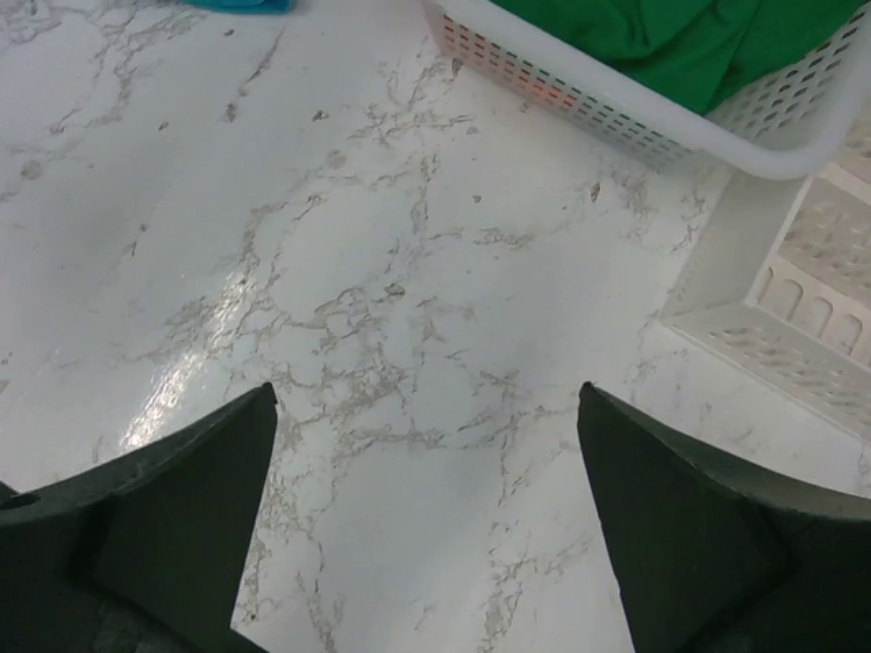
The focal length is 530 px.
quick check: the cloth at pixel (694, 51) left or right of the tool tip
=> right
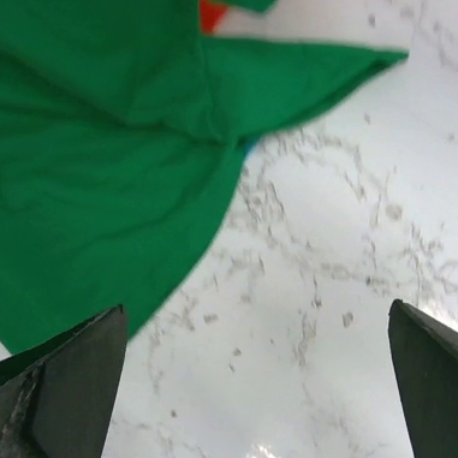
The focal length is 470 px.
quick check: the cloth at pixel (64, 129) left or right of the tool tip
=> left
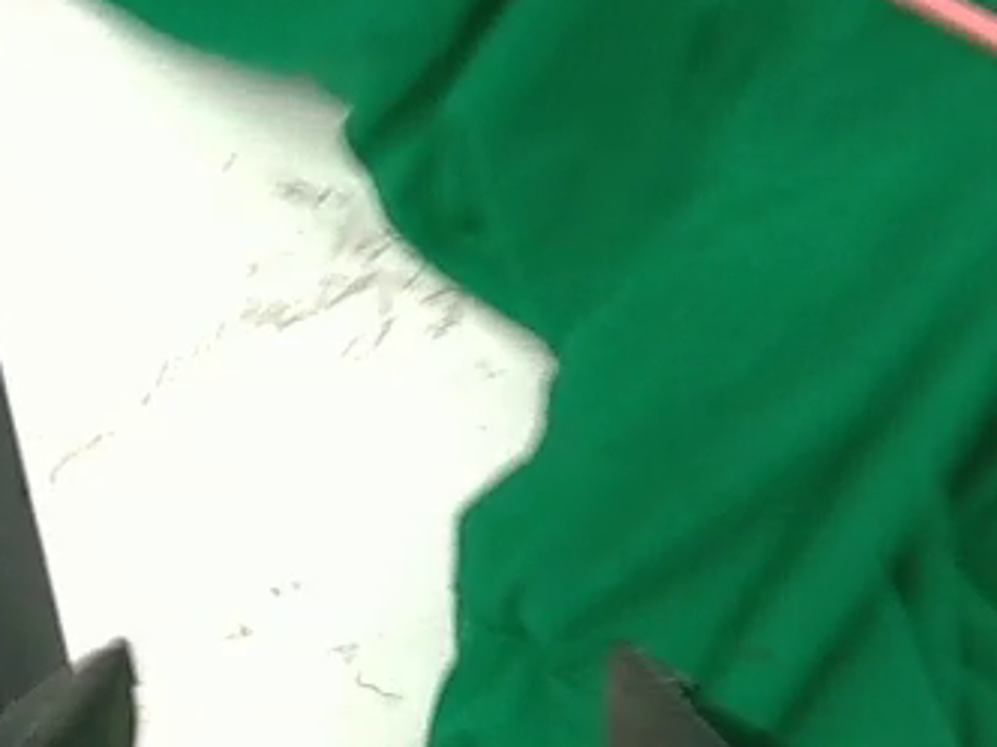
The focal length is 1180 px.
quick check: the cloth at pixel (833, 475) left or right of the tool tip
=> right
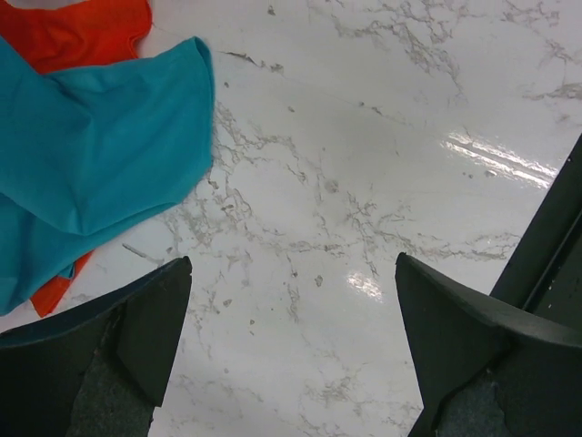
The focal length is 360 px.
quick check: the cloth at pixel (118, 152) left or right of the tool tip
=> left
